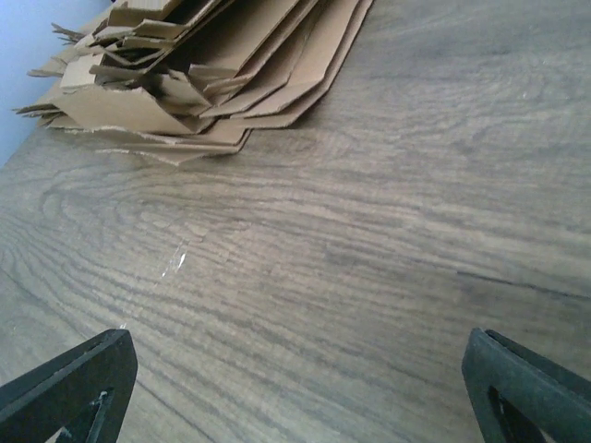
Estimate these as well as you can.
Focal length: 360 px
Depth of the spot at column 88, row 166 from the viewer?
0.428 m
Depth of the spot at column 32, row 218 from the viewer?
0.425 m
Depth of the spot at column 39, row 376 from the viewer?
0.066 m
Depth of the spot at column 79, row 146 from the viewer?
0.471 m
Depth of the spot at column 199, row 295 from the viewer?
0.243 m
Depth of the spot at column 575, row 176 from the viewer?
0.172 m
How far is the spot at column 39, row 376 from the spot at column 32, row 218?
0.447 m
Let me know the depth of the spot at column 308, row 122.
0.284 m
